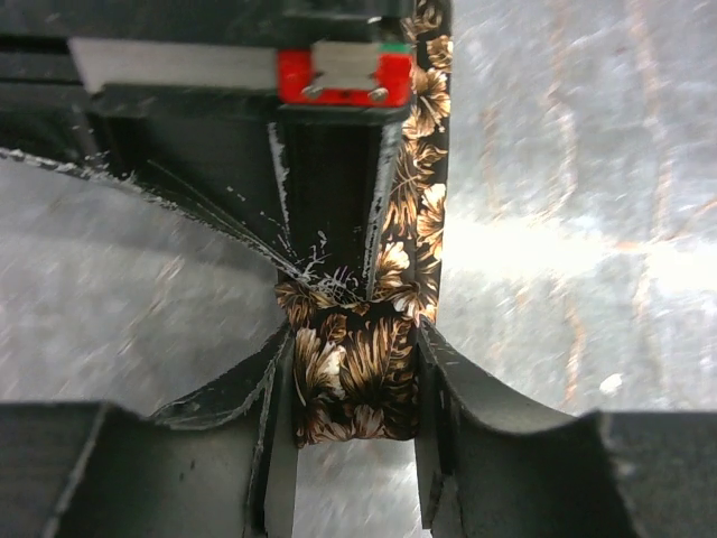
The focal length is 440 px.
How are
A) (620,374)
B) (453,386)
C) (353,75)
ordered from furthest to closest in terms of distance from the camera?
1. (620,374)
2. (453,386)
3. (353,75)

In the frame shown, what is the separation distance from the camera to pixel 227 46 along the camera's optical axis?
6.2cm

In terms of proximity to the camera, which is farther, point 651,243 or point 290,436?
point 651,243

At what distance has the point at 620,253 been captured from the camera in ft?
0.55

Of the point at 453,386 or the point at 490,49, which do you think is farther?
the point at 490,49

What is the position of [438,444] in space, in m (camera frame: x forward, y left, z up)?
(0.087, -0.015, -0.034)

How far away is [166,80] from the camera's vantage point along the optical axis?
0.219 ft

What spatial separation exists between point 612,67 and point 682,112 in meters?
0.03

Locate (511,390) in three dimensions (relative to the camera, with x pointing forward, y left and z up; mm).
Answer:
(86, -29, -23)

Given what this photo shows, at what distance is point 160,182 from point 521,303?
4.98 inches

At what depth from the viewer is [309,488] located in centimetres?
15.2

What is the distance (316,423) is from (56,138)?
0.282 ft

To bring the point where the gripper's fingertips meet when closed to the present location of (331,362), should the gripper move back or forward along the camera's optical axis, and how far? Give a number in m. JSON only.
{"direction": "back", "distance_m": 0.035}

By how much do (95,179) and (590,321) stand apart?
165 mm

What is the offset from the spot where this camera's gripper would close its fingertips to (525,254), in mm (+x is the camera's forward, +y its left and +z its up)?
(15, -62, 24)

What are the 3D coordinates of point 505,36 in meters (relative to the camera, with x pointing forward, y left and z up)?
(0.168, -0.054, 0.090)

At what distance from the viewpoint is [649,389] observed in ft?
0.55

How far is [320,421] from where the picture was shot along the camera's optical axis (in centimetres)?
11.5

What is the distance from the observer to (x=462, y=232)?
0.533ft

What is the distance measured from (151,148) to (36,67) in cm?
2.6

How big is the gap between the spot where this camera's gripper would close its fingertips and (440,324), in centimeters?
3.1

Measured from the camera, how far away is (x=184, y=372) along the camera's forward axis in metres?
0.15

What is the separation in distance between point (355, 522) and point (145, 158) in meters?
0.14

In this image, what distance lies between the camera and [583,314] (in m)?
0.17

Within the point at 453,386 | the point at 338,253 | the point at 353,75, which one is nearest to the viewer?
the point at 353,75

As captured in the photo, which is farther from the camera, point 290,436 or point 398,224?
point 398,224

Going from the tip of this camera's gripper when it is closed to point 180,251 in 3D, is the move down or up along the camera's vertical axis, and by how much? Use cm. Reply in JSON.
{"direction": "up", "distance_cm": 2.5}
